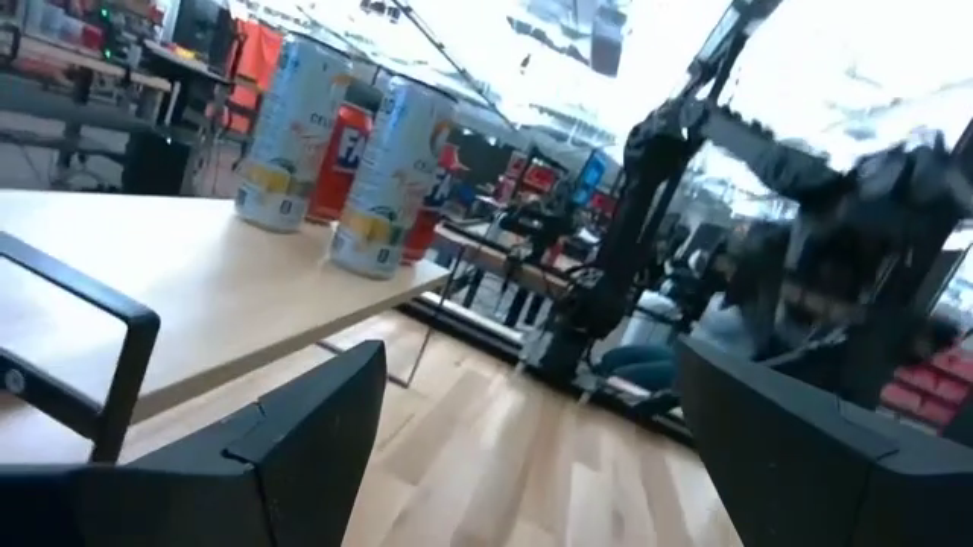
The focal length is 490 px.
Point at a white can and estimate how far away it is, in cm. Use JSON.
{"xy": [393, 183], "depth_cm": 37.7}
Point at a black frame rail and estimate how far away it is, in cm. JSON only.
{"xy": [99, 420], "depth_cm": 15.1}
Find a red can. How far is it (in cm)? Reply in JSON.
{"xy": [353, 123], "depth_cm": 47.4}
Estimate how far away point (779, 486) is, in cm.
7.4
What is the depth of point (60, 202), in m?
0.292
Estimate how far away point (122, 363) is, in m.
0.149
